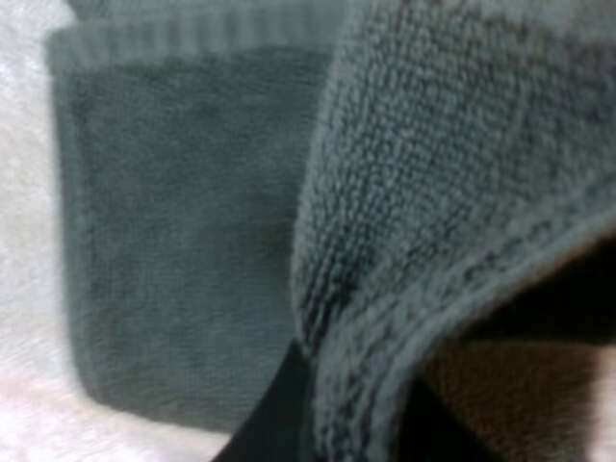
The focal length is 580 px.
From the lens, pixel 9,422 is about 25 centimeters away.
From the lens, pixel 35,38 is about 20 centimeters away.
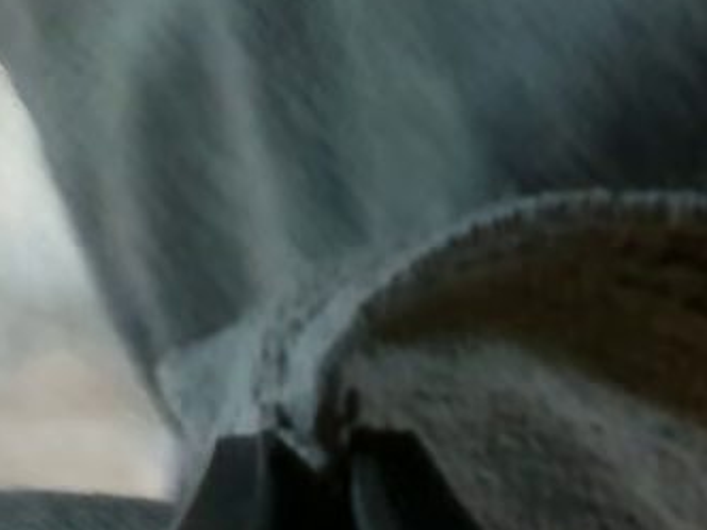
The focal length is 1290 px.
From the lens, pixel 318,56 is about 24 centimeters away.
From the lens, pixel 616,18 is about 18 centimeters away.
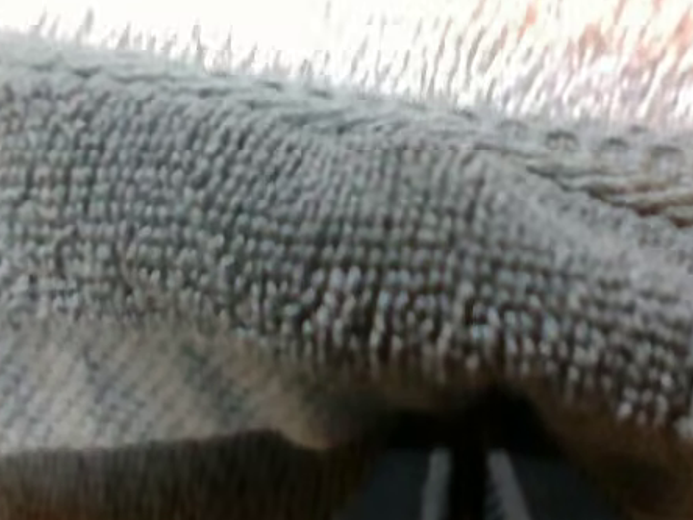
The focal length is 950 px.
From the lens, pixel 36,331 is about 16 centimeters away.
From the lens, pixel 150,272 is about 15 centimeters away.
